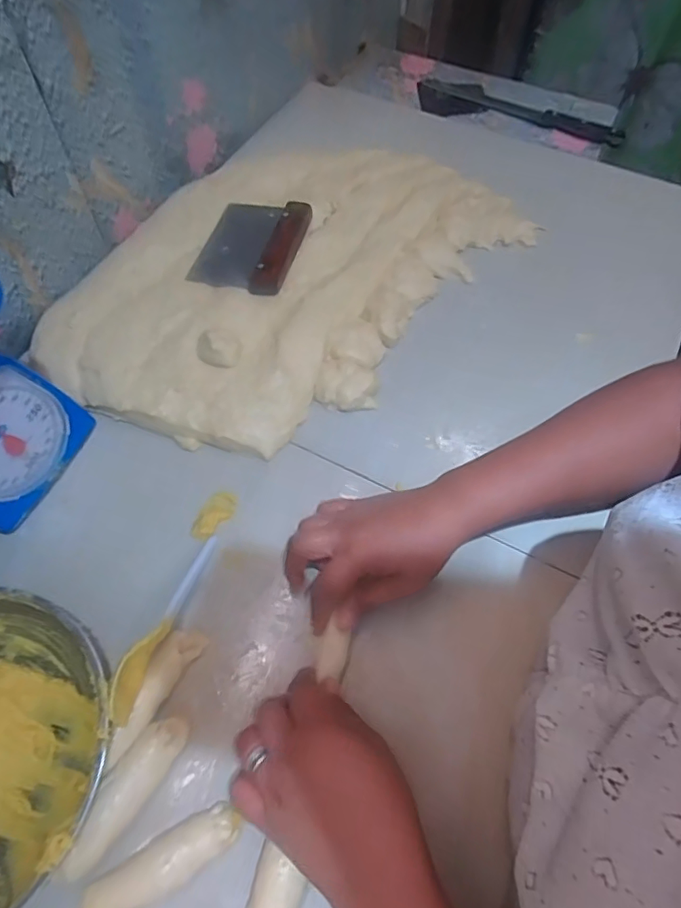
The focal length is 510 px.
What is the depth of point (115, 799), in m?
0.32
